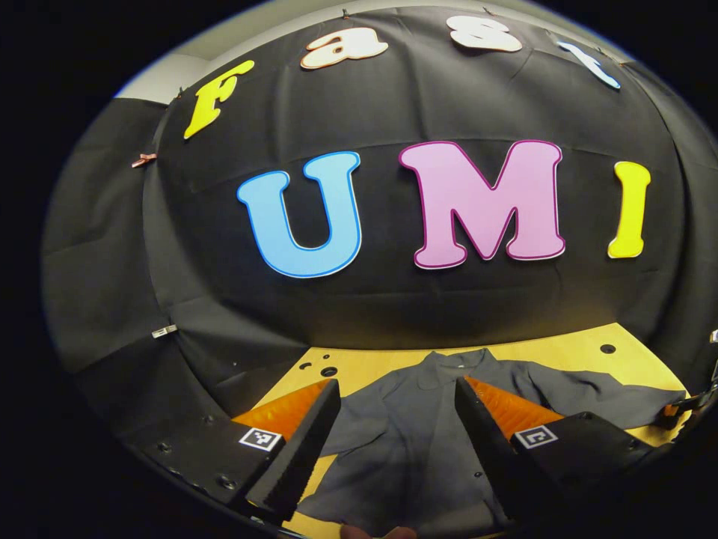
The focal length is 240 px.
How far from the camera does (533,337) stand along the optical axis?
0.516 meters

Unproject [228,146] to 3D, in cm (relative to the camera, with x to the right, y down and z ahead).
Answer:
(-37.2, -37.6, 50.1)

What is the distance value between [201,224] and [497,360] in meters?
0.951

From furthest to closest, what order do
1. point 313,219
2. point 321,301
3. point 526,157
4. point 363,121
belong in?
point 321,301
point 313,219
point 363,121
point 526,157

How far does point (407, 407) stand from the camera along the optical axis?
1.398 ft

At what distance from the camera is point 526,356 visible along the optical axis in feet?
1.574

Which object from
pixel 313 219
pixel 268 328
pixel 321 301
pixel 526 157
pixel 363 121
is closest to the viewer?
pixel 526 157

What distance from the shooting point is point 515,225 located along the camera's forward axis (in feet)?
1.350

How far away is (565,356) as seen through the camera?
1.355 feet

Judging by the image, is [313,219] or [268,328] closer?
[313,219]

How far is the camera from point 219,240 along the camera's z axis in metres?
0.617

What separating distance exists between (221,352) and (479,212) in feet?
3.043

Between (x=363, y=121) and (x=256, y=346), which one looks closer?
(x=363, y=121)

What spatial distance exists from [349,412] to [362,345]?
26.4cm

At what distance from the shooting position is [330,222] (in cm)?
52.5

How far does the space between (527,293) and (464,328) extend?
0.195m

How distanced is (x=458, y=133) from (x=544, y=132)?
198mm

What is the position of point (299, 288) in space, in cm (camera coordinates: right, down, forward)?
(-16.0, 5.6, 62.5)

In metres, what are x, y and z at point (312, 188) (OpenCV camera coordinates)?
(-0.109, -0.205, 0.503)

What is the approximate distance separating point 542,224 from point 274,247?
0.631m

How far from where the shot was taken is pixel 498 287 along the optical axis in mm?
480

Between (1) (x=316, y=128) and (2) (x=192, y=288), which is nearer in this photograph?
(1) (x=316, y=128)

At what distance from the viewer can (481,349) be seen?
0.567 m
